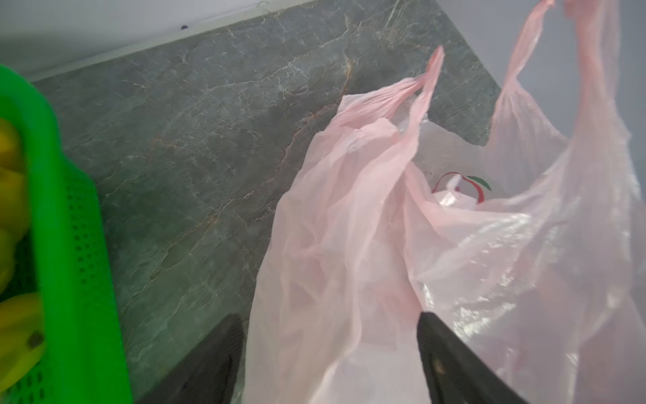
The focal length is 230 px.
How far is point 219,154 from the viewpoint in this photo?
25.0 centimetres

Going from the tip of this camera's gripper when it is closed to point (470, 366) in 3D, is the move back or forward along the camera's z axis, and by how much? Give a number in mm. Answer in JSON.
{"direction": "back", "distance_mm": 34}

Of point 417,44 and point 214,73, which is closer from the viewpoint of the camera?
point 214,73

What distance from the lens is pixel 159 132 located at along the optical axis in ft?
0.795

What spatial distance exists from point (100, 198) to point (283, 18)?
29.8 centimetres

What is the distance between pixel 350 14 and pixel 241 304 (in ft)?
1.292

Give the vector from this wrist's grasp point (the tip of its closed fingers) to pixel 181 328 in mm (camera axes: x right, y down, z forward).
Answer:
(-131, 59, 109)

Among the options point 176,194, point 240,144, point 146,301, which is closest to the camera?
point 146,301

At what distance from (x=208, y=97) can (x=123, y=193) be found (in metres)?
0.129

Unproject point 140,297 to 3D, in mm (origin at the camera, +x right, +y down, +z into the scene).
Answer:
(-168, 83, 204)

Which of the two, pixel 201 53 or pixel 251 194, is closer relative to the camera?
pixel 251 194

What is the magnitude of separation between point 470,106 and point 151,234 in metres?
0.443

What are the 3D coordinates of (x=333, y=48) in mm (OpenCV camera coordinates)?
(11, -199, 319)

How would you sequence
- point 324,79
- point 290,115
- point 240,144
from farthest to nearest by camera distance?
point 324,79 → point 290,115 → point 240,144

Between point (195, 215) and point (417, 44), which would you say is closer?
point (195, 215)

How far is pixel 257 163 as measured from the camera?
25.6 centimetres

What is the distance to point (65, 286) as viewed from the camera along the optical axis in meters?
0.118

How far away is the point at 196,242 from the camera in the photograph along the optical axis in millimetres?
224

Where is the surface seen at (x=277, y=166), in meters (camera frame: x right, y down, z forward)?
(-0.056, -0.035, 0.260)

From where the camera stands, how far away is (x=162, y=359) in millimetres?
197

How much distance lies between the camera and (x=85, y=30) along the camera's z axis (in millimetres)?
244

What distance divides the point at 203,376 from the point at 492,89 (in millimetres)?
481

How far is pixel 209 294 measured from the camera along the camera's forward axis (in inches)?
8.49

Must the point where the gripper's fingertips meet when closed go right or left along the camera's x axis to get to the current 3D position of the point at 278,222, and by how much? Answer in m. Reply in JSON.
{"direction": "left", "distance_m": 0.050}

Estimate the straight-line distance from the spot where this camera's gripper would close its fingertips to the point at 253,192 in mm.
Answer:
181

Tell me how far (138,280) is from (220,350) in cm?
18.4

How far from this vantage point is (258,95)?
277 millimetres
